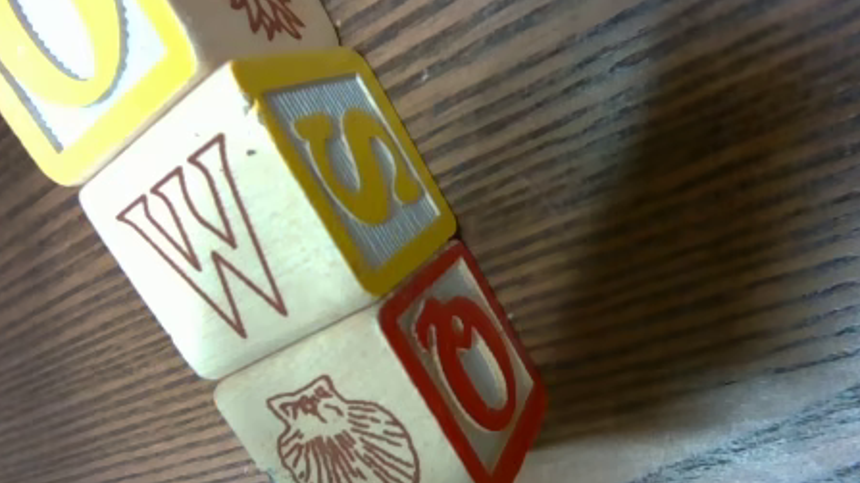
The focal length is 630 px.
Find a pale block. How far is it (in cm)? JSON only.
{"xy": [260, 249], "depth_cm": 7.2}
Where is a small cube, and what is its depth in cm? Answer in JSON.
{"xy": [383, 418], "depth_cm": 7.7}
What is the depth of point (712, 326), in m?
0.087
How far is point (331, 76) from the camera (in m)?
0.081
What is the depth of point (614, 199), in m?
0.085
